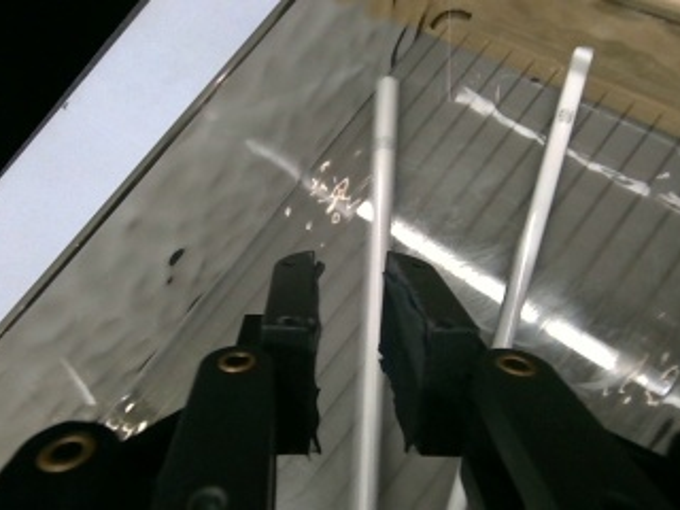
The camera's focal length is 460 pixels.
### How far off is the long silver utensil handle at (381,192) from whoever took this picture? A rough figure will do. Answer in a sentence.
The long silver utensil handle at (381,192) sits about 19 cm away.

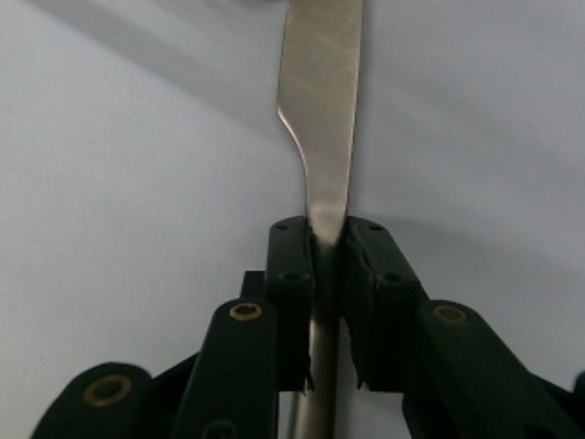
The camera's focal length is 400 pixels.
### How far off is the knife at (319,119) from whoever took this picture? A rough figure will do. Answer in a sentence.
The knife at (319,119) sits about 9 cm away.

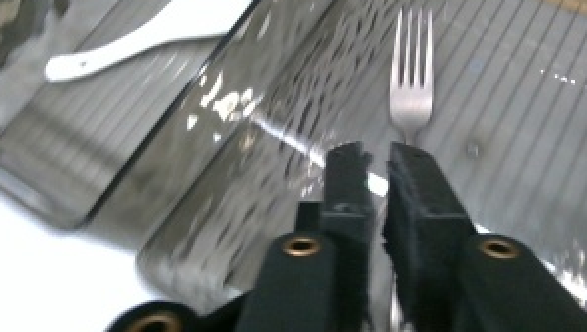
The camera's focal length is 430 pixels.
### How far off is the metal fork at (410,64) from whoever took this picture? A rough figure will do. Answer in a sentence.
The metal fork at (410,64) sits about 24 cm away.

